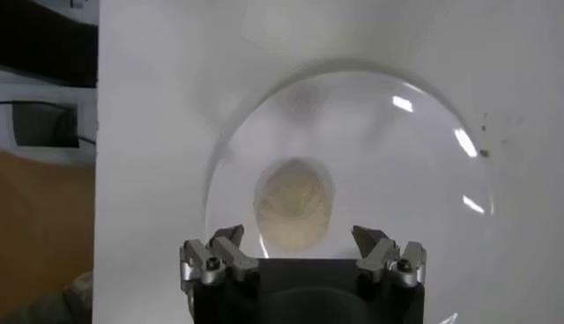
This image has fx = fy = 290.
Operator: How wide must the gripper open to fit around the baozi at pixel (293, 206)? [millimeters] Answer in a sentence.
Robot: From the image, the width of the baozi at pixel (293, 206) is estimated at 79 millimeters.
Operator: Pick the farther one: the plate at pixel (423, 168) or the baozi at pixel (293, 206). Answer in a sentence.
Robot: Between the plate at pixel (423, 168) and the baozi at pixel (293, 206), the one lying at greater depth is the plate.
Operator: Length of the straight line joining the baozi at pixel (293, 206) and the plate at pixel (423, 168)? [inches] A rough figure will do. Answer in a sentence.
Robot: As the crow flies, the baozi at pixel (293, 206) to the plate at pixel (423, 168) is 6 inches.
